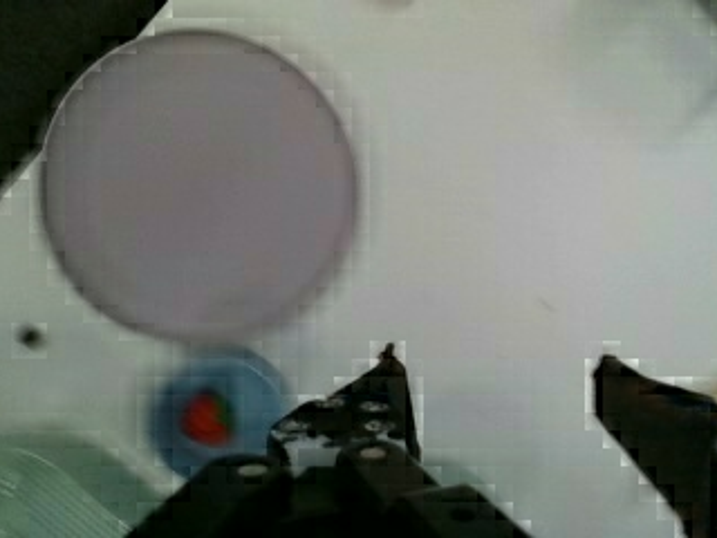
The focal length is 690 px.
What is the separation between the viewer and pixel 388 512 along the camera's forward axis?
0.288ft

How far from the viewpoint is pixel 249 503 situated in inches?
3.74

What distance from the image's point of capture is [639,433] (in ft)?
0.527

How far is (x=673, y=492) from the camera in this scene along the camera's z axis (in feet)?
0.464

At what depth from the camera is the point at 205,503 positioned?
0.096 metres

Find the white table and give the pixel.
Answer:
[556, 191]

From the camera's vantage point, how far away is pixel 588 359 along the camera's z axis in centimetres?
50.9
